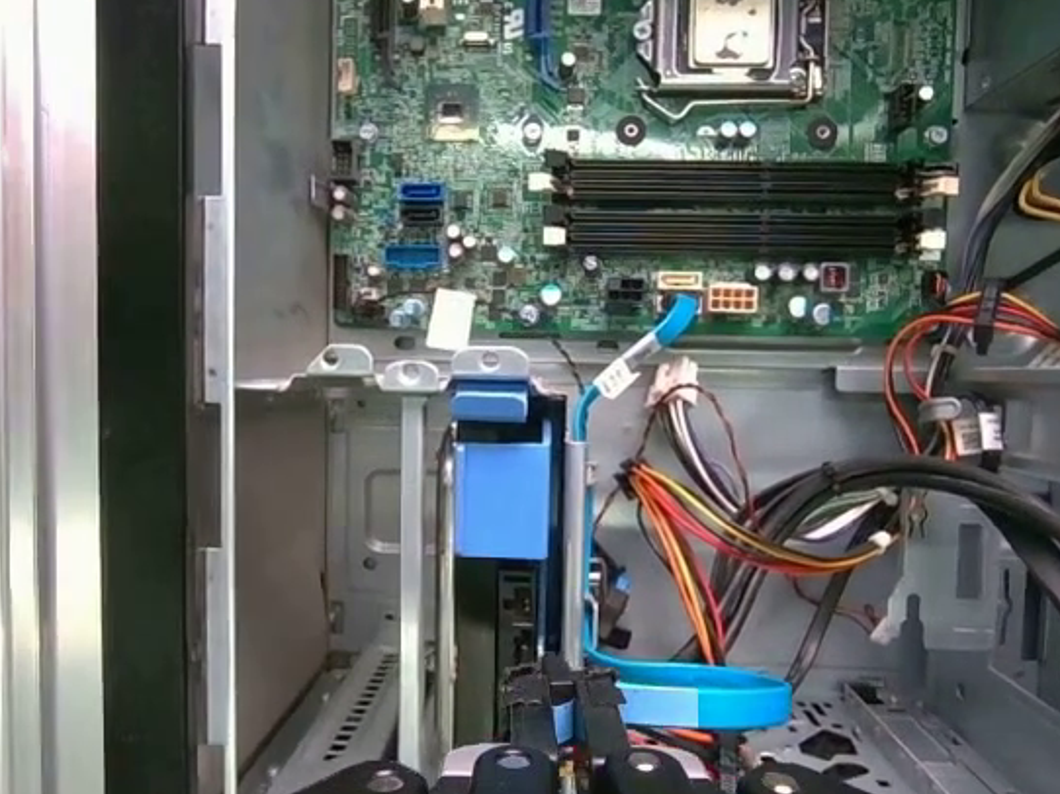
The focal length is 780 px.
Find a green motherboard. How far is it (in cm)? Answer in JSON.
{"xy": [595, 126], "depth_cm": 31.4}
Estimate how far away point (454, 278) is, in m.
0.320
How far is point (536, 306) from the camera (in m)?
0.319
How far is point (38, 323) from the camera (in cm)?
35.0
